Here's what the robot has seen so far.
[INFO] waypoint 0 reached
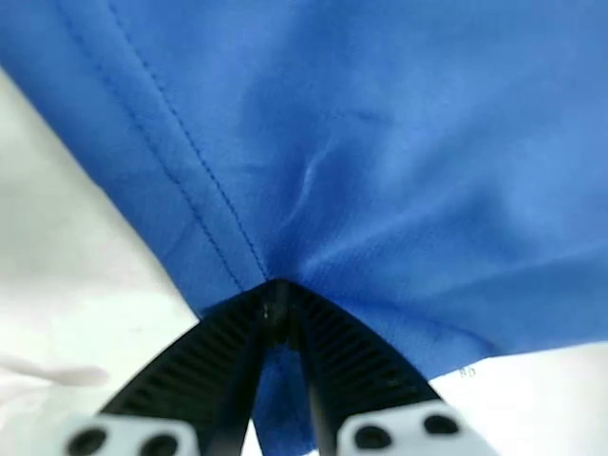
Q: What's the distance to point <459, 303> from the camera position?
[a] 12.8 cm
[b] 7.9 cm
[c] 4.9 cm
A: [a] 12.8 cm
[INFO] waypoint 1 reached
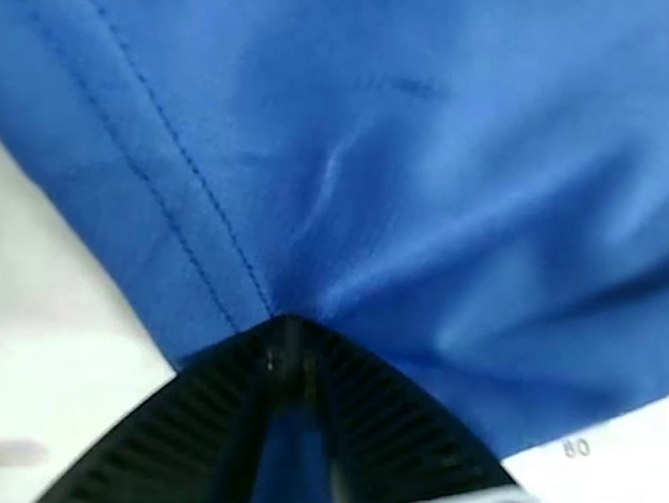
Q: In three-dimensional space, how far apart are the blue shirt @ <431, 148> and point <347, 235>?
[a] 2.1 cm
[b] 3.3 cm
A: [a] 2.1 cm
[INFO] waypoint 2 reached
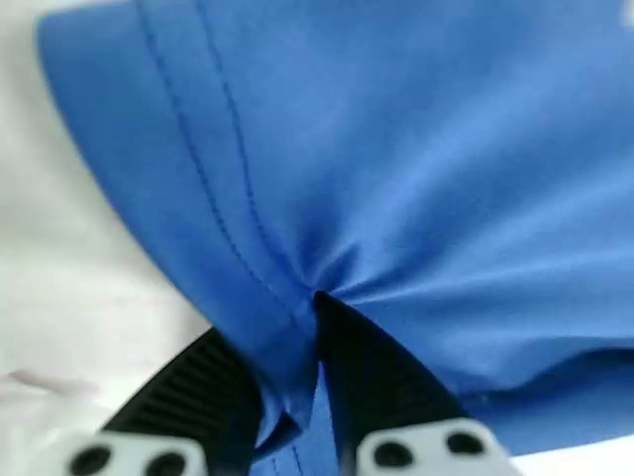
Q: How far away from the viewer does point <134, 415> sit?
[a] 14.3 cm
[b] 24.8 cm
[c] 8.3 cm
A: [c] 8.3 cm
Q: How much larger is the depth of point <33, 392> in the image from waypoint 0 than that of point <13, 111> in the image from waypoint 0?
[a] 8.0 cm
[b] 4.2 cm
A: [b] 4.2 cm
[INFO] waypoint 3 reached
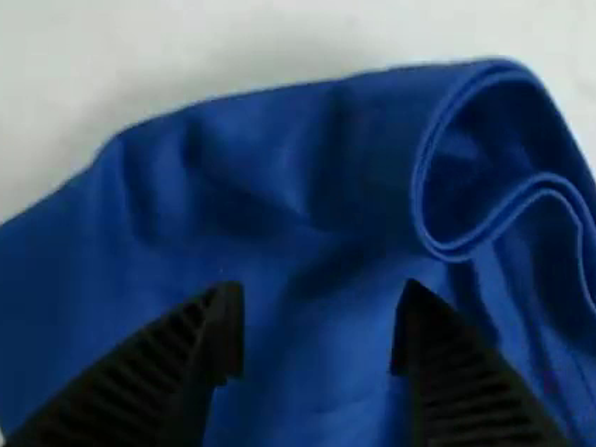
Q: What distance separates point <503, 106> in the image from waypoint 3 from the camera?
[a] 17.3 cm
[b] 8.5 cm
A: [a] 17.3 cm
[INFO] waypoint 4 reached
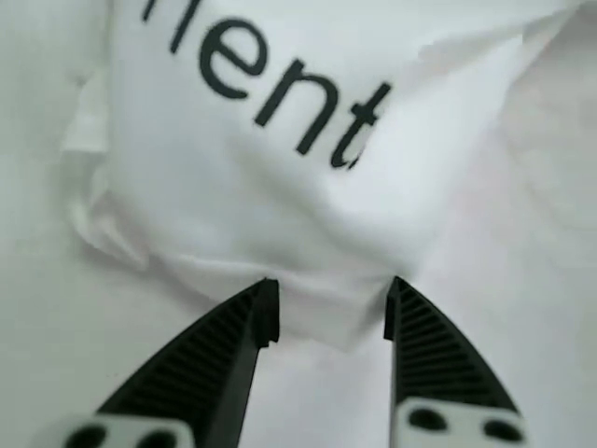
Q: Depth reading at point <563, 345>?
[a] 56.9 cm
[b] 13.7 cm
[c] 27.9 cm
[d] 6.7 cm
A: [b] 13.7 cm
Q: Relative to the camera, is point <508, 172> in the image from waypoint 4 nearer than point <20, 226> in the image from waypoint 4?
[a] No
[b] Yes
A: [b] Yes
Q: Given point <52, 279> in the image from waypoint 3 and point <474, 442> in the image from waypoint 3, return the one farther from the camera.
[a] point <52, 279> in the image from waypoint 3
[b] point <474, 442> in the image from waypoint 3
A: [a] point <52, 279> in the image from waypoint 3
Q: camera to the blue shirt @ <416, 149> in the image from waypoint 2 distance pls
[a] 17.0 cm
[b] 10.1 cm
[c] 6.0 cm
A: [b] 10.1 cm
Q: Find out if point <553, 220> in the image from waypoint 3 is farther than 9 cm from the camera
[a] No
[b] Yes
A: [b] Yes
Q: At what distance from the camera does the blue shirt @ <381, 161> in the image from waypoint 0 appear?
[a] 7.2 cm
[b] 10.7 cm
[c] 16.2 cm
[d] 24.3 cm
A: [b] 10.7 cm
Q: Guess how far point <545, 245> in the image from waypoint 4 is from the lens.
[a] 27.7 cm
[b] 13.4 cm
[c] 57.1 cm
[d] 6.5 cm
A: [b] 13.4 cm
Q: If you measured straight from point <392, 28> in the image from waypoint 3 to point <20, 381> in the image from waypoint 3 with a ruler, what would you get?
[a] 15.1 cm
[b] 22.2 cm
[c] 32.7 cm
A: [a] 15.1 cm
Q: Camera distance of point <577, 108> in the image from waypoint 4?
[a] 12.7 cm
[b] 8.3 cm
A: [a] 12.7 cm
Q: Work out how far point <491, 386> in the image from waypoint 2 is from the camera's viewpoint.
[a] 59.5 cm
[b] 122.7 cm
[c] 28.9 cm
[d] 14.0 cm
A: [d] 14.0 cm
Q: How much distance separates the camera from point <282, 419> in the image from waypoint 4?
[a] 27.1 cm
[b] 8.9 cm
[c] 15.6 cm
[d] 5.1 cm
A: [c] 15.6 cm
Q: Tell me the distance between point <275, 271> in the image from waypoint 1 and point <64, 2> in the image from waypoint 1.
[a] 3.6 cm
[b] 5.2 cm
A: [b] 5.2 cm
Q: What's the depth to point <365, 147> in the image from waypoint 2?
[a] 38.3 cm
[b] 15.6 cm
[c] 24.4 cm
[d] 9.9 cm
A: [d] 9.9 cm
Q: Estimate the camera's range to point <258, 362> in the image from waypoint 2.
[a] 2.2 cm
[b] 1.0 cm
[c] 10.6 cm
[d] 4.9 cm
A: [c] 10.6 cm
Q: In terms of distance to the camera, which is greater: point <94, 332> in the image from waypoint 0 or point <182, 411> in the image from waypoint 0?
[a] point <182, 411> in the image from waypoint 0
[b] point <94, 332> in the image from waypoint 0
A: [b] point <94, 332> in the image from waypoint 0
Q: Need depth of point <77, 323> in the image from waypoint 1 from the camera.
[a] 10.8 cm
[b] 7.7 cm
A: [a] 10.8 cm
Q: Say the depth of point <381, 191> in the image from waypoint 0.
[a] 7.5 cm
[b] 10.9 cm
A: [b] 10.9 cm
